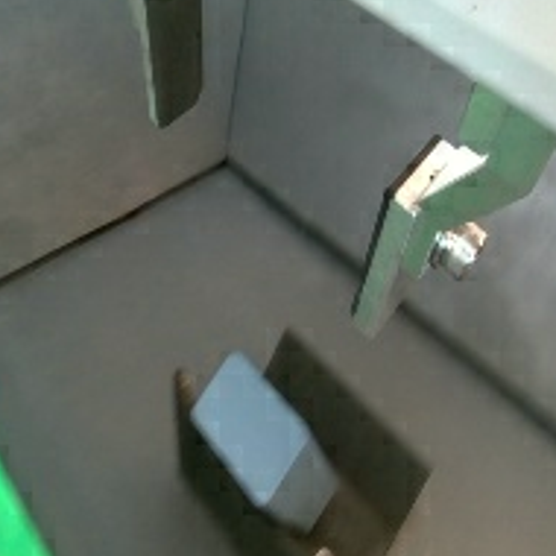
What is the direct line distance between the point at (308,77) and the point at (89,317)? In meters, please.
0.297 meters
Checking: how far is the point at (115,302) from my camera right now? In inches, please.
15.2 inches
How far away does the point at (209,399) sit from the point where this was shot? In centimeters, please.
21.8 centimeters
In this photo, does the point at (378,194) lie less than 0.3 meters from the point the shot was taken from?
nope
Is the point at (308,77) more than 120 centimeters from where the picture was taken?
nope
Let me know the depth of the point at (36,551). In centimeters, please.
21.2 centimeters
